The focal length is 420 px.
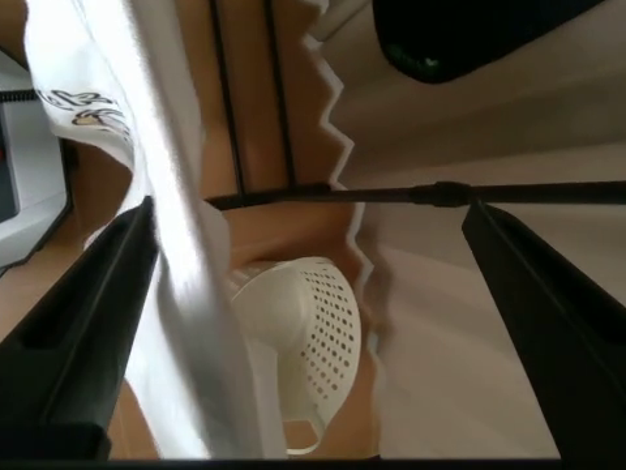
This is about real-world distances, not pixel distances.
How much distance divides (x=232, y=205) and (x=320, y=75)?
0.469 meters

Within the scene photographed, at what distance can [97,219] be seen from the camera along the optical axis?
1046 mm

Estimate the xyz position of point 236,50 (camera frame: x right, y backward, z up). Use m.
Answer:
(-0.212, -1.131, 0.509)

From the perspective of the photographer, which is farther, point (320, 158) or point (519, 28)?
point (320, 158)

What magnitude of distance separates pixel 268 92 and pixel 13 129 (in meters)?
0.646

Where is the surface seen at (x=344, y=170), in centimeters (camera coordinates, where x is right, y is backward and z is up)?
(9.6, -131.5, 20.1)

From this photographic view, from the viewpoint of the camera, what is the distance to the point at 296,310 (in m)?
1.262

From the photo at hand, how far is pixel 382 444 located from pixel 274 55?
1.372 m

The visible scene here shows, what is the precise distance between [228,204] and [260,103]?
0.300 meters

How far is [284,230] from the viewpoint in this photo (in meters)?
1.245

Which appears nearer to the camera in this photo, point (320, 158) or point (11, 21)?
point (11, 21)

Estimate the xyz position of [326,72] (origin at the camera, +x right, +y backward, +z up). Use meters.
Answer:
(0.038, -1.248, 0.485)

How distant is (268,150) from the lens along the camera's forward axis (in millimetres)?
1199

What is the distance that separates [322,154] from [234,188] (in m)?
0.293

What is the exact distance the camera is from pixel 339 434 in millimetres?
1411

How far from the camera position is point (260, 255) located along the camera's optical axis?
1228 millimetres

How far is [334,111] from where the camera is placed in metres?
1.282

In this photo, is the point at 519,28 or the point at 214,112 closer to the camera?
the point at 519,28

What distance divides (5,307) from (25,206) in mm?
345

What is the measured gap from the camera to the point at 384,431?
1495mm

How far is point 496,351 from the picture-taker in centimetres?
92.8
